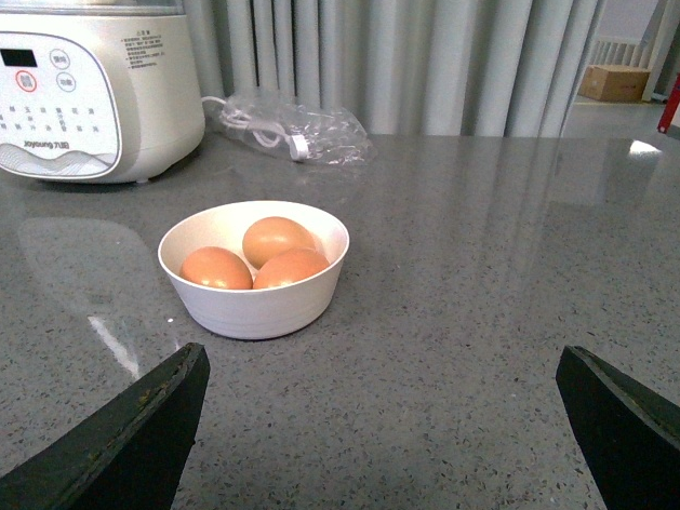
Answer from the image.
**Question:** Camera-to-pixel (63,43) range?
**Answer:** 14.6 inches.

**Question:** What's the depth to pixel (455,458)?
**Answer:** 7.6 inches.

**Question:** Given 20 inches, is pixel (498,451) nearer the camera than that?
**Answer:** Yes.

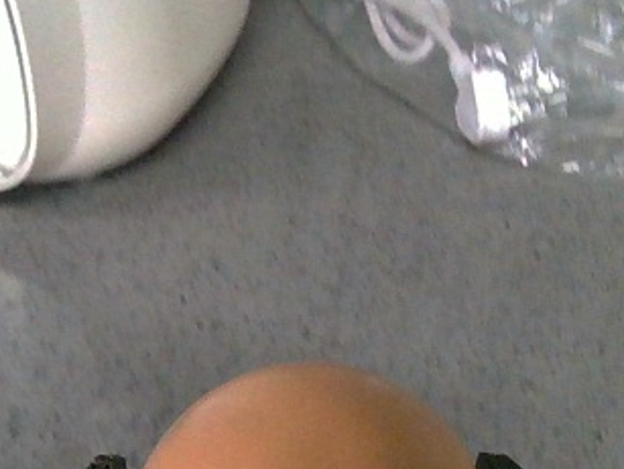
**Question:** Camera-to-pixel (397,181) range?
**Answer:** 15.1 inches.

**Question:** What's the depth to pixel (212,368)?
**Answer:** 11.7 inches.

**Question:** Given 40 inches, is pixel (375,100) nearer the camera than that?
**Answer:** Yes.

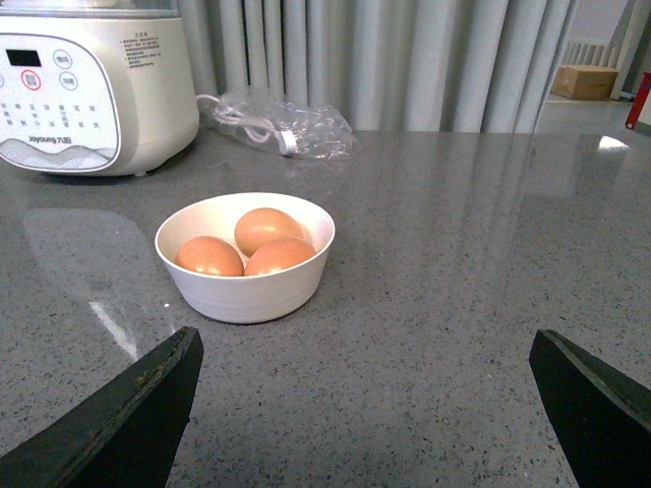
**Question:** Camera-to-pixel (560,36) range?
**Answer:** 23.9 inches.

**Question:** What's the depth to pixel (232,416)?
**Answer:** 8.0 inches.

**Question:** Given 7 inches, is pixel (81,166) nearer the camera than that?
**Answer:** No.

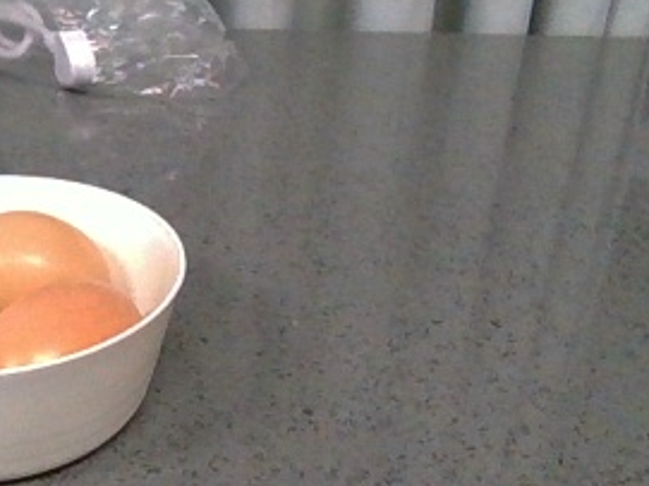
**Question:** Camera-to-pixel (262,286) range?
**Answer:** 14.2 inches.

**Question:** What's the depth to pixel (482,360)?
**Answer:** 13.0 inches.

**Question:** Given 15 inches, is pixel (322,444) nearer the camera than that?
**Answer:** Yes.

